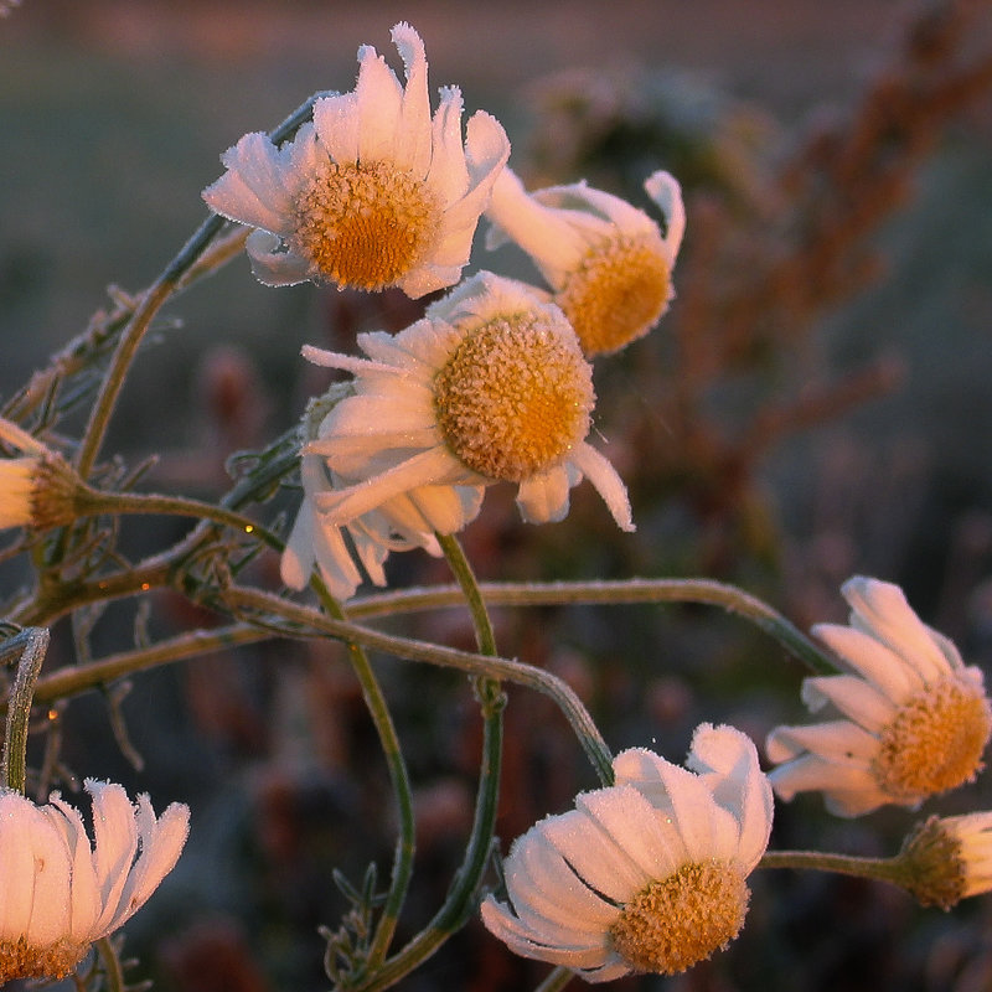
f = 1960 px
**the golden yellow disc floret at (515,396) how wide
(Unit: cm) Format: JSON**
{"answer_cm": 1.1}

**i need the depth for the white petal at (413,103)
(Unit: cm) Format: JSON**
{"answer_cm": 12.6}

